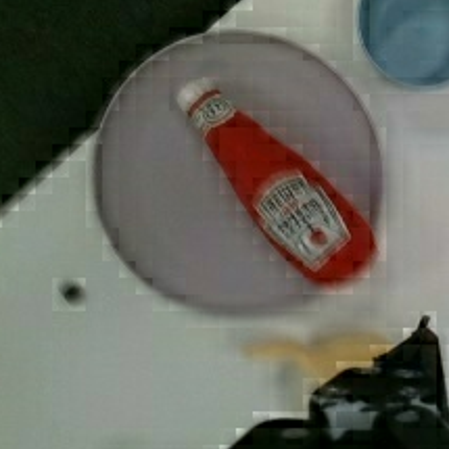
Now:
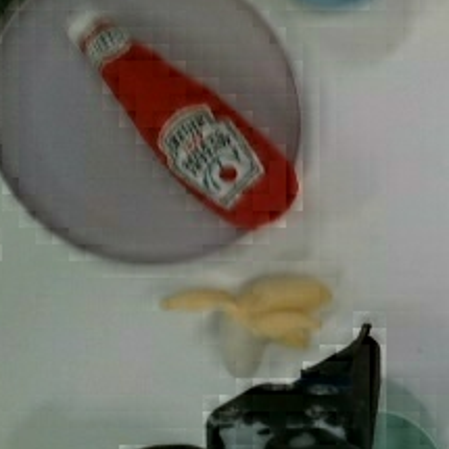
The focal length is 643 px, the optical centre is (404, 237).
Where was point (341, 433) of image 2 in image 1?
on the gripper
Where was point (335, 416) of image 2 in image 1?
on the gripper
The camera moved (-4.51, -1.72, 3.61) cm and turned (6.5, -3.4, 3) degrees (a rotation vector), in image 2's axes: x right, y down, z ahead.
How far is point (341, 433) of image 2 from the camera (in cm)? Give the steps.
Match in image 1: it moves with the camera, so can't triangulate
Depth by eye ~ 10.8 cm
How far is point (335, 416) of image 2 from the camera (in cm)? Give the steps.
Match in image 1: it moves with the camera, so can't triangulate
Depth by eye ~ 11.1 cm
